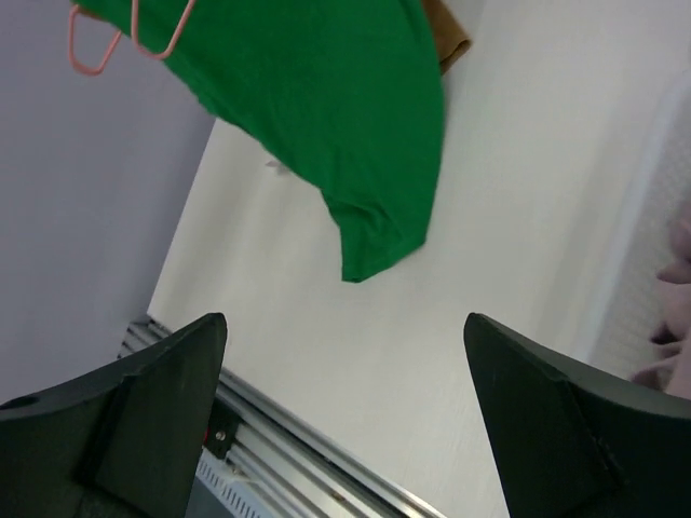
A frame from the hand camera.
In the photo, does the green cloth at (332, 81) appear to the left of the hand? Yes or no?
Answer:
Yes
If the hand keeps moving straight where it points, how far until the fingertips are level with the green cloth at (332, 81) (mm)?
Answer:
It's 428 millimetres.
